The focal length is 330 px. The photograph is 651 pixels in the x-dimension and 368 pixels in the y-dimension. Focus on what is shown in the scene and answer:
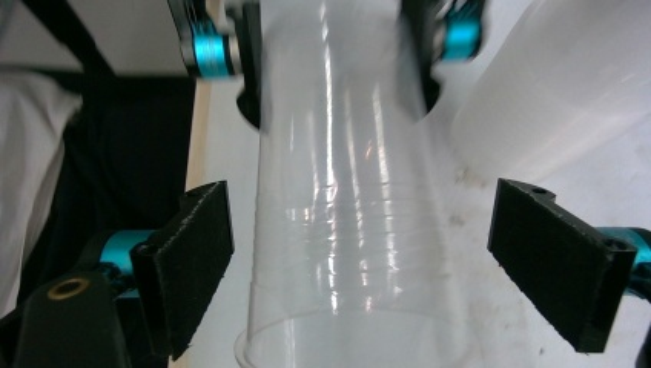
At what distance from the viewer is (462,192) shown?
0.693ft

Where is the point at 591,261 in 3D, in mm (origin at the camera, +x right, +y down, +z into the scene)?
(54, 16, 67)

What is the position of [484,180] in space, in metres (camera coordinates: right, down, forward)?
(0.101, -0.002, 0.211)

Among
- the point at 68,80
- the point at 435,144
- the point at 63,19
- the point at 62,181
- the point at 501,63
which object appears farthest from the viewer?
the point at 63,19

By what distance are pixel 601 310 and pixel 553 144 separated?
0.378ft

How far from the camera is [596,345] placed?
2.76 inches

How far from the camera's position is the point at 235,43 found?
0.331ft

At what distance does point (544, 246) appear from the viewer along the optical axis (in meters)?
0.079

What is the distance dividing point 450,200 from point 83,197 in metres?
0.317

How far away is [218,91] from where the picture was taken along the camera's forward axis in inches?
9.46

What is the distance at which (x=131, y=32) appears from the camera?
926 millimetres

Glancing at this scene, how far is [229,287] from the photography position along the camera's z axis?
19.7 centimetres

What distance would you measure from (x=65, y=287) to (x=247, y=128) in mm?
181

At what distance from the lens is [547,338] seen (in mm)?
184

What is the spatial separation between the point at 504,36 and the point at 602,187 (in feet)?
0.420

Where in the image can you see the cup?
[353, 230]

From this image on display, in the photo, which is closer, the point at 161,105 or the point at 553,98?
the point at 553,98

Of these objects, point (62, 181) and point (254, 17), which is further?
point (62, 181)
